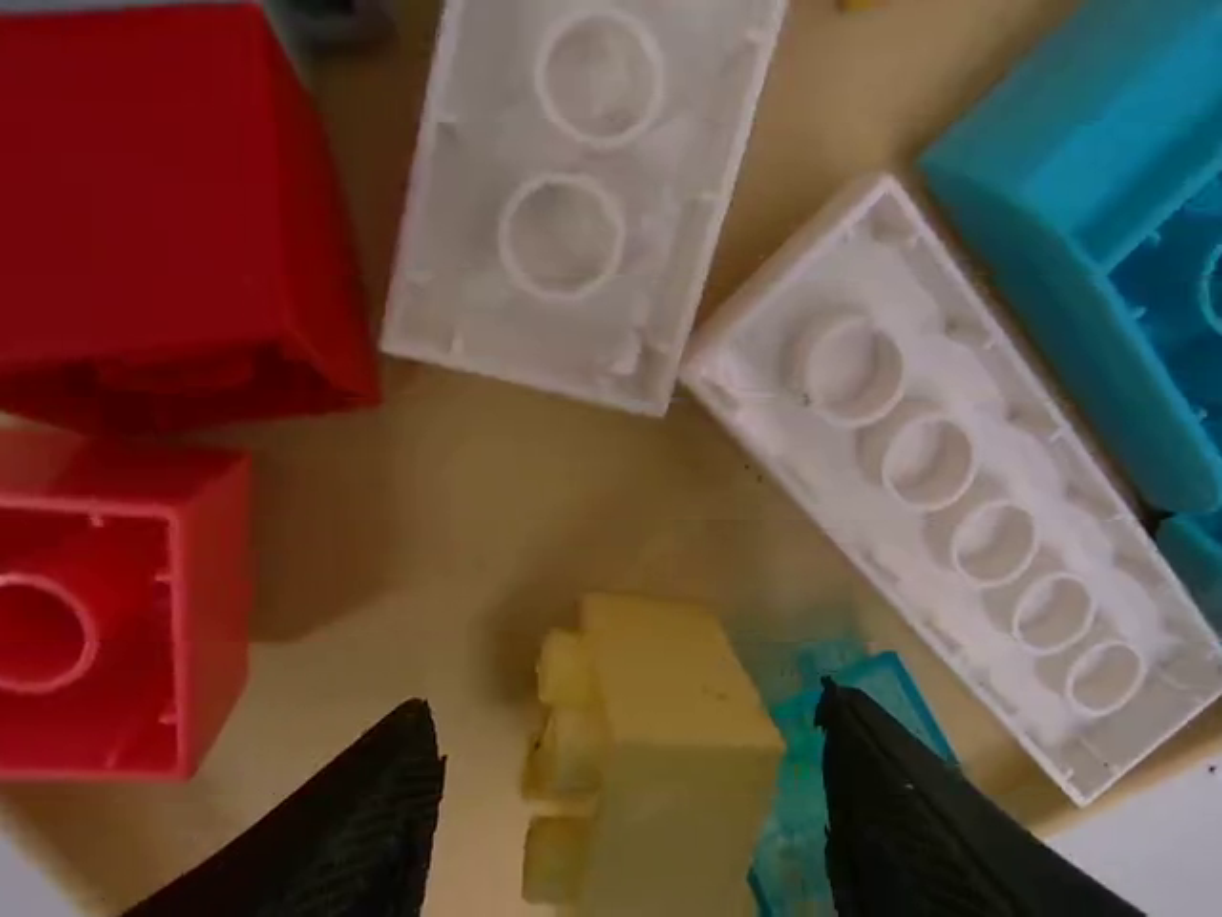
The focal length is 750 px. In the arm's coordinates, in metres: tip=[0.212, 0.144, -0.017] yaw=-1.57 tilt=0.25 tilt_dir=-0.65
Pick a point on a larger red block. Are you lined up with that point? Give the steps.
Larger red block: at (125, 539)
Where the gripper would land: (631, 736)
Offset right in the image: about -0.055 m
Offset up in the image: about 0.029 m
Image right, in the arm's axes = (cos(yaw), sin(yaw)) = (cos(-1.57), sin(-1.57)) = (0.001, -1.000)
Image up, in the arm's axes = (-sin(yaw), cos(yaw)) = (1.000, 0.001)
Move = offset right * image right + offset up * image up = -0.055 * (0.001, -1.000) + 0.029 * (1.000, 0.001) = (0.029, 0.055) m
New position = tip + move = (0.212, 0.144) + (0.029, 0.055) = (0.241, 0.199) m
Length of the move = sqrt(0.029^2 + 0.055^2) = 0.062 m
Lined up (within 0.02 m)? 0.062 >= 0.02, so no
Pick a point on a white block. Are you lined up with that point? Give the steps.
White block: at (860, 367)
Where the gripper would land: (631, 736)
Offset right in the image: about 0.027 m
Offset up in the image: about 0.046 m
Image right, in the arm's axes = (cos(yaw), sin(yaw)) = (cos(-1.57), sin(-1.57)) = (0.001, -1.000)
Image up, in the arm's axes = (-sin(yaw), cos(yaw)) = (1.000, 0.001)
Move = offset right * image right + offset up * image up = 0.027 * (0.001, -1.000) + 0.046 * (1.000, 0.001) = (0.046, -0.027) m
New position = tip + move = (0.212, 0.144) + (0.046, -0.027) = (0.258, 0.117) m
Length of the move = sqrt(0.046^2 + (-0.027)^2) = 0.053 m
Lined up (within 0.02 m)? 0.053 >= 0.02, so no
